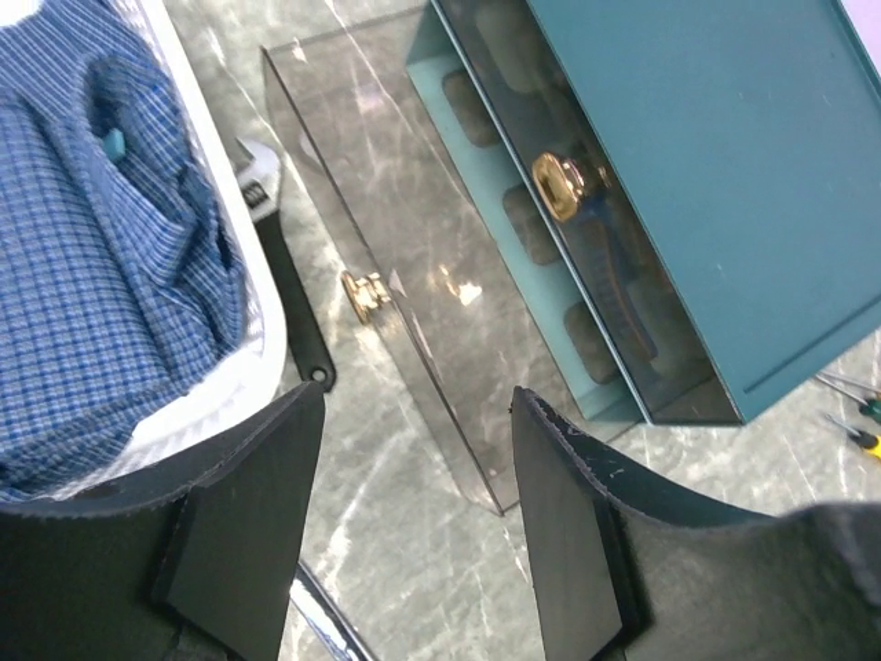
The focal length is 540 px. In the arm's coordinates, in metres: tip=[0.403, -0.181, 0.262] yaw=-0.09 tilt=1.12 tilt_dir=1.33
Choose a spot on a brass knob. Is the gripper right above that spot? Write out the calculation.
Brass knob: at (364, 295)
Going straight down, the gripper lands at: (330, 430)
Gap right in the image ≈ 0.012 m
Gap up in the image ≈ 0.085 m
Image right, in the arm's axes = (cos(yaw), sin(yaw)) = (cos(-0.09), sin(-0.09)) = (0.996, -0.090)
Image up, in the arm's axes = (-sin(yaw), cos(yaw)) = (0.090, 0.996)
Move = gap right × image right + gap up × image up = 0.012 × (0.996, -0.090) + 0.085 × (0.090, 0.996) = (0.020, 0.084) m
Goal = tip + move = (0.403, -0.181) + (0.020, 0.084) = (0.423, -0.097) m
Distance to move = √(0.020² + 0.084²) = 0.086 m
Lined up (within 0.02 m)? 0.086 ≥ 0.02, so no
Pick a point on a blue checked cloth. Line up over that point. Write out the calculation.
Blue checked cloth: at (97, 248)
Going straight down, the gripper lands at: (330, 430)
Gap right in the image ≈ -0.147 m
Gap up in the image ≈ 0.099 m
Image right, in the arm's axes = (cos(yaw), sin(yaw)) = (cos(-0.09), sin(-0.09)) = (0.996, -0.090)
Image up, in the arm's axes = (-sin(yaw), cos(yaw)) = (0.090, 0.996)
Move = gap right × image right + gap up × image up = -0.147 × (0.996, -0.090) + 0.099 × (0.090, 0.996) = (-0.138, 0.112) m
Goal = tip + move = (0.403, -0.181) + (-0.138, 0.112) = (0.265, -0.069) m
Distance to move = √((-0.138)² + 0.112²) = 0.178 m
Lined up to begin with (within 0.02 m)? 0.178 ≥ 0.02, so no
